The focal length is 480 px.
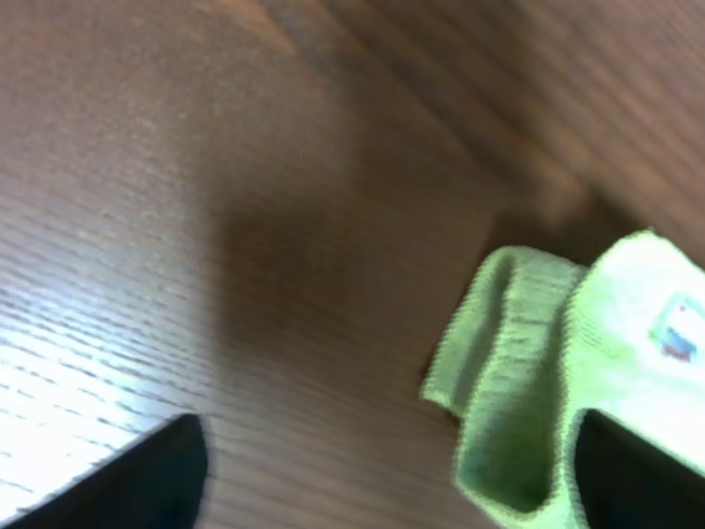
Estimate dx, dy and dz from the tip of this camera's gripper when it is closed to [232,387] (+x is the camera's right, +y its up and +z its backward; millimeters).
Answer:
(-45, -8, -70)

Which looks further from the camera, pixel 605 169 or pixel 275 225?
pixel 605 169

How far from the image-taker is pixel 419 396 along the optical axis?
0.603 feet

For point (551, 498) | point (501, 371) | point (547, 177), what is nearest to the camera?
point (551, 498)

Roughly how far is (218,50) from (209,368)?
104 mm

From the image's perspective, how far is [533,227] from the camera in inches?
7.53

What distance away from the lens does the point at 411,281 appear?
180mm

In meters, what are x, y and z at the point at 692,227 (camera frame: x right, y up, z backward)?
(0.161, 0.018, -0.214)

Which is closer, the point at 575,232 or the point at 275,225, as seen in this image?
the point at 275,225

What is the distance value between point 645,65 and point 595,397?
147mm

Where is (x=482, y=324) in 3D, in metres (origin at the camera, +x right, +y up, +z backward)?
(0.051, -0.023, -0.183)

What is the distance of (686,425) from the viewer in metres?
0.172

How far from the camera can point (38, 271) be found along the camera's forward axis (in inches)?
5.81

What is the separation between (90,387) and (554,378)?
157 millimetres

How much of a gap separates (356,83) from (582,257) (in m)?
0.119

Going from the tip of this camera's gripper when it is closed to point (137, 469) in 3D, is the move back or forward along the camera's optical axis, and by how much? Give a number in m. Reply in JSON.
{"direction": "back", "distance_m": 0.024}

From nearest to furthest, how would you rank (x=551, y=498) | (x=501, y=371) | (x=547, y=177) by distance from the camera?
(x=551, y=498)
(x=501, y=371)
(x=547, y=177)

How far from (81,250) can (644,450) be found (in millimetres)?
154

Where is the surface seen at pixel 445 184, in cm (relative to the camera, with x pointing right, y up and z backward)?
(3.6, 3.0, -18.0)

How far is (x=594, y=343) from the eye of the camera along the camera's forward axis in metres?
0.161

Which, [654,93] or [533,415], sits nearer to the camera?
[533,415]

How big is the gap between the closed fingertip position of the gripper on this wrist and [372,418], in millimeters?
88

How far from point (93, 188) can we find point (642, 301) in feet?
0.614

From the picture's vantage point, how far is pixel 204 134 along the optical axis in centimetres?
15.7

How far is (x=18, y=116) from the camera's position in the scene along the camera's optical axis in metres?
0.143

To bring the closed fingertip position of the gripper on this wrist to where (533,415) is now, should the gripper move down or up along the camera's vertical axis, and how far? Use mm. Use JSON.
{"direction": "down", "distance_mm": 21}

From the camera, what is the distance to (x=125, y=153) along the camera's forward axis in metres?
0.151
